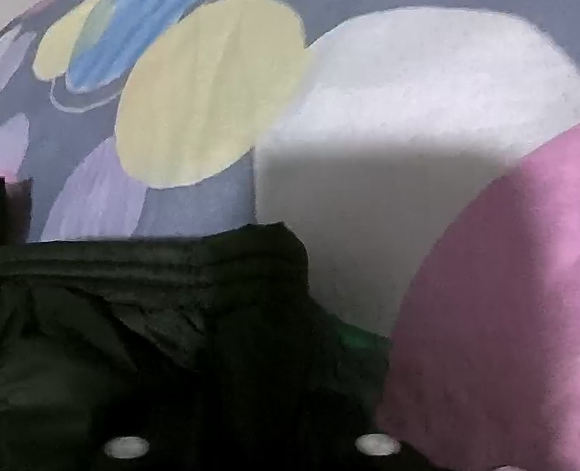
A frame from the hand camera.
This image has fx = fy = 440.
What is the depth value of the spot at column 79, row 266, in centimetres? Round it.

Estimated at 15 cm.

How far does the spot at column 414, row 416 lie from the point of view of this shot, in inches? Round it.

4 in from the camera.

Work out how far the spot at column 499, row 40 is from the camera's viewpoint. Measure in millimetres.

127 mm or so.

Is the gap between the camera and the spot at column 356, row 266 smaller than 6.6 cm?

No

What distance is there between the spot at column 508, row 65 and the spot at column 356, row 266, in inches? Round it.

Somewhere around 3 in.

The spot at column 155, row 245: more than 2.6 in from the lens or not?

Yes

